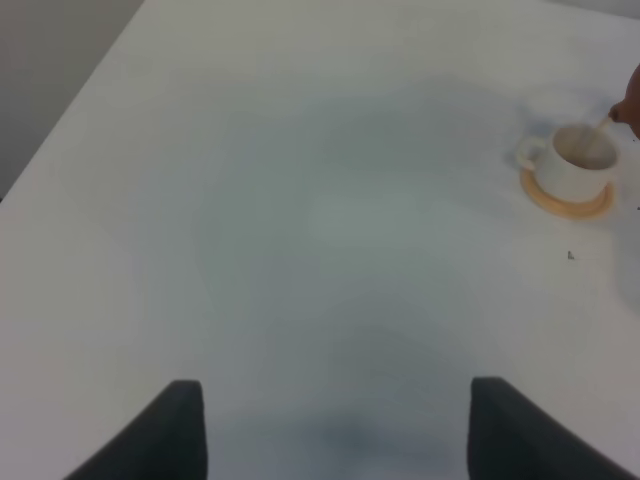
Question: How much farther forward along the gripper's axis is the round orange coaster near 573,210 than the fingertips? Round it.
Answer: around 0.35 metres

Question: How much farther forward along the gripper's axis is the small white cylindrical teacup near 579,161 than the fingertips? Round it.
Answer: around 0.37 metres

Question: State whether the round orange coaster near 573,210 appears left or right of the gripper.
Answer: right

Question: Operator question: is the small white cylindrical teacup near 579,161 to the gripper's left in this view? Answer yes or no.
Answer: no

